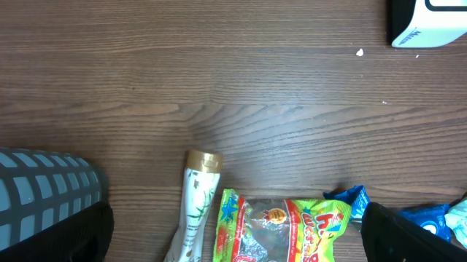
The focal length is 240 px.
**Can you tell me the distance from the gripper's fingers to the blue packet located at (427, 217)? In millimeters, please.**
356

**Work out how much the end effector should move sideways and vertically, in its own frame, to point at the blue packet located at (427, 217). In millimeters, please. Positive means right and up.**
(263, -173)

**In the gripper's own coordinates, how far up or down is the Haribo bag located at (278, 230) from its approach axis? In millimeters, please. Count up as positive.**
-177

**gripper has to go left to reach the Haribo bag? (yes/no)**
No

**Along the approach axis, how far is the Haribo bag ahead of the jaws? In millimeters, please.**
148

